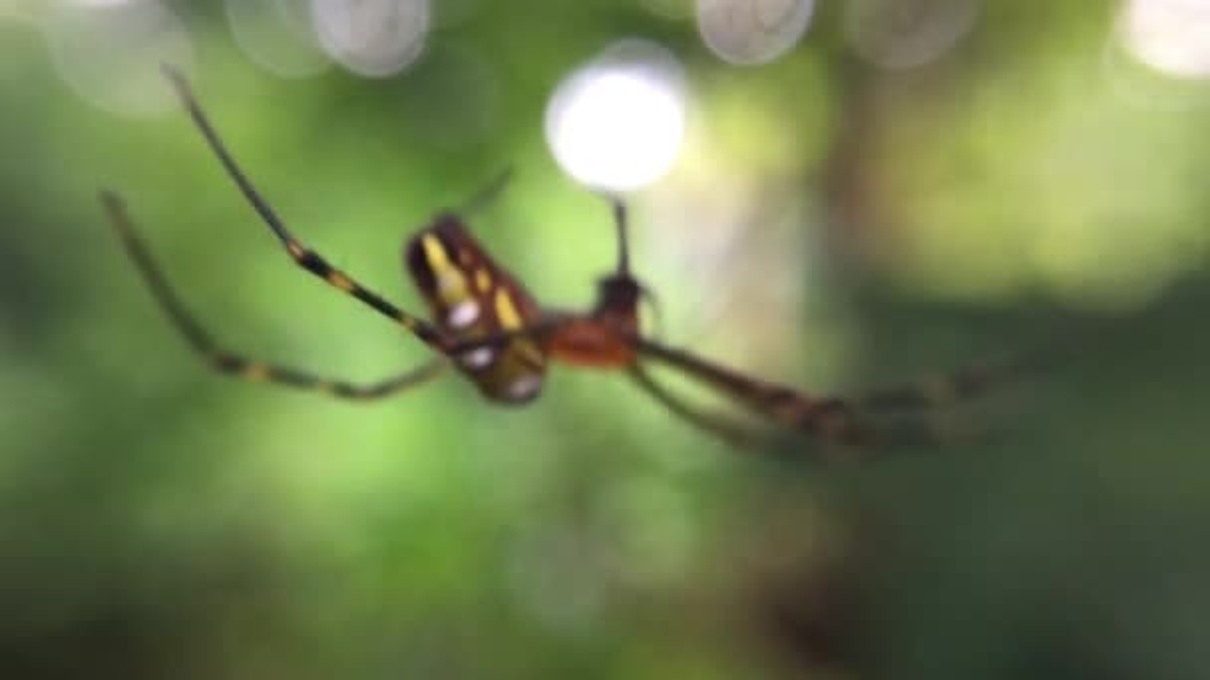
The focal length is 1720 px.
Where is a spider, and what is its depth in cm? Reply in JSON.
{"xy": [524, 329], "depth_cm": 8.5}
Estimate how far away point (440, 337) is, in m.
0.083
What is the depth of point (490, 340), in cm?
8.4
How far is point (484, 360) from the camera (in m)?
0.085
